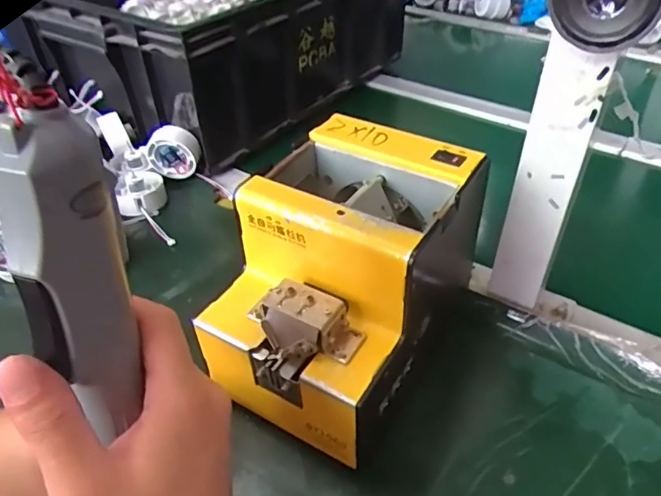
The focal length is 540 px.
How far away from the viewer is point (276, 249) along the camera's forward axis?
1.131 feet

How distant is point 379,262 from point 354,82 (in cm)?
58.7

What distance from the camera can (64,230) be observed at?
0.631ft

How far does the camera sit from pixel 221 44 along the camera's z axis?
0.56 meters

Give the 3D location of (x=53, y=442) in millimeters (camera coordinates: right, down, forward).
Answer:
(-101, 71, 200)

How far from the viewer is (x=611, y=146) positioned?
2.133 ft

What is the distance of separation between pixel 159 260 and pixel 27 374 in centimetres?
32.6

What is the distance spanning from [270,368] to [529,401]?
0.627 feet

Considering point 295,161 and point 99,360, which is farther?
point 295,161

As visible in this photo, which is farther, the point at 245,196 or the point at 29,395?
the point at 245,196

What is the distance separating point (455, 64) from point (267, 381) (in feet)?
2.83

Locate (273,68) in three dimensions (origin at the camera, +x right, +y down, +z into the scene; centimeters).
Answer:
(-7.1, -22.3, 66.9)

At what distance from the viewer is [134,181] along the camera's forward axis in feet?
1.84

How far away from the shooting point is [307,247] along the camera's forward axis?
328 millimetres

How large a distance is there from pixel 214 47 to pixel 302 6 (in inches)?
5.79

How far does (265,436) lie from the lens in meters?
0.36

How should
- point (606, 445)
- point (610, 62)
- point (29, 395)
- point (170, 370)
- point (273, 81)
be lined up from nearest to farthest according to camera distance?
point (29, 395) → point (170, 370) → point (610, 62) → point (606, 445) → point (273, 81)

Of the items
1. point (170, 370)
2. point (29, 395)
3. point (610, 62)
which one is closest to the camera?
point (29, 395)

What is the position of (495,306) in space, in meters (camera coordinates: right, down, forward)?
(0.137, 0.048, 0.439)

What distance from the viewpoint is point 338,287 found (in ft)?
1.08

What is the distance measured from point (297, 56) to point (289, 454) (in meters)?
0.50

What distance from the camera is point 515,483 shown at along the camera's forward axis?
13.07 inches
